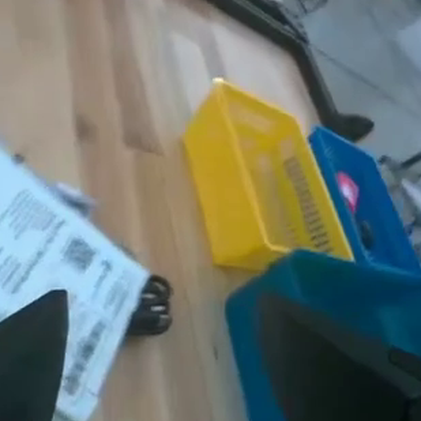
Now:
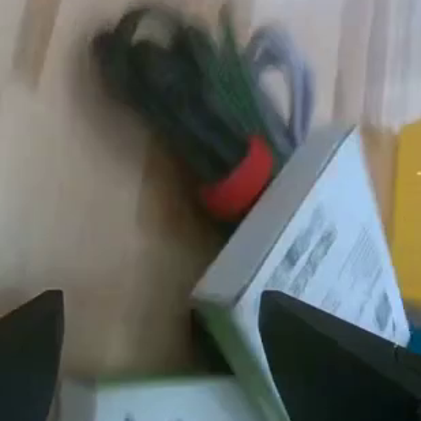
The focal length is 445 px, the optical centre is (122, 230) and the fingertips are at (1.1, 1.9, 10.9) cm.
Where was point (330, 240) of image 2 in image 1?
out of view
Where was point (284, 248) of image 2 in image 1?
out of view
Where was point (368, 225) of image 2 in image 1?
[29, 191]
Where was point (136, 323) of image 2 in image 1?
out of view
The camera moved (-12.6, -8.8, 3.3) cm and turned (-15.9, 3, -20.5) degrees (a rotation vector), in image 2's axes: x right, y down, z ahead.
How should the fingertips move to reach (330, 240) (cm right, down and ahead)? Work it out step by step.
Same point in image 1: out of view, so can't triangulate
Depth by eye ≈ 14.2 cm
Right of the camera = (x - centre x) × depth / focal length = (330 - 122) × 14.2 / 445 = 6.6 cm
Down from the camera = (y - centre y) × depth / focal length = (240 - 230) × 14.2 / 445 = 0.3 cm
From the fingertips = (right, down, depth) - fingertips = (6.6, 0.3, 14.2) - (1.1, 1.9, 10.9) = (5.5, -1.6, 3.3) cm
Would the fingertips close on that exact spot? no
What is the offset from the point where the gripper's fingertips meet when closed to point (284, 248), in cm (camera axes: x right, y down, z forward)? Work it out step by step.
Same point in image 1: out of view, so can't triangulate
Depth by eye ≈ 12.3 cm
Right of the camera = (x - centre x) × depth / focal length = (284 - 122) × 12.3 / 445 = 4.5 cm
Down from the camera = (y - centre y) × depth / focal length = (248 - 230) × 12.3 / 445 = 0.5 cm
From the fingertips = (right, down, depth) - fingertips = (4.5, 0.5, 12.3) - (1.1, 1.9, 10.9) = (3.4, -1.4, 1.4) cm
Would the fingertips close on that exact spot? no
